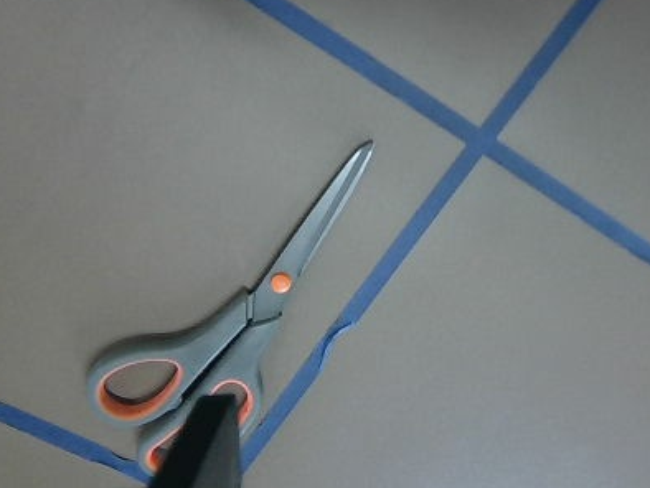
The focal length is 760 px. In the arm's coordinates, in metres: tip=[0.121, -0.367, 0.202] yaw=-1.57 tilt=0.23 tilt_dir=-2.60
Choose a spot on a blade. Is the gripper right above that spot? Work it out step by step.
Blade: at (312, 231)
Spot straight below the gripper: (379, 127)
Error right in the image ≈ -0.033 m
Error up in the image ≈ -0.050 m
Image right, in the arm's axes = (cos(yaw), sin(yaw)) = (cos(-1.57), sin(-1.57)) = (0.001, -1.000)
Image up, in the arm's axes = (-sin(yaw), cos(yaw)) = (1.000, 0.001)
Move = error right × image right + error up × image up = -0.033 × (0.001, -1.000) + (-0.050) × (1.000, 0.001) = (-0.050, 0.033) m
Goal = tip + move = (0.121, -0.367) + (-0.050, 0.033) = (0.071, -0.334) m
Length of the move = √((-0.050)² + 0.033²) = 0.060 m
Lined up (within 0.02 m)? 0.060 ≥ 0.02, so no
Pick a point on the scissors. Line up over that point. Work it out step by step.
Scissors: at (213, 356)
Spot straight below the gripper: (379, 127)
Error right in the image ≈ -0.083 m
Error up in the image ≈ -0.109 m
Image right, in the arm's axes = (cos(yaw), sin(yaw)) = (cos(-1.57), sin(-1.57)) = (0.001, -1.000)
Image up, in the arm's axes = (-sin(yaw), cos(yaw)) = (1.000, 0.001)
Move = error right × image right + error up × image up = -0.083 × (0.001, -1.000) + (-0.109) × (1.000, 0.001) = (-0.109, 0.083) m
Goal = tip + move = (0.121, -0.367) + (-0.109, 0.083) = (0.012, -0.284) m
Length of the move = √((-0.109)² + 0.083²) = 0.137 m
Lined up already (within 0.02 m)? 0.137 ≥ 0.02, so no
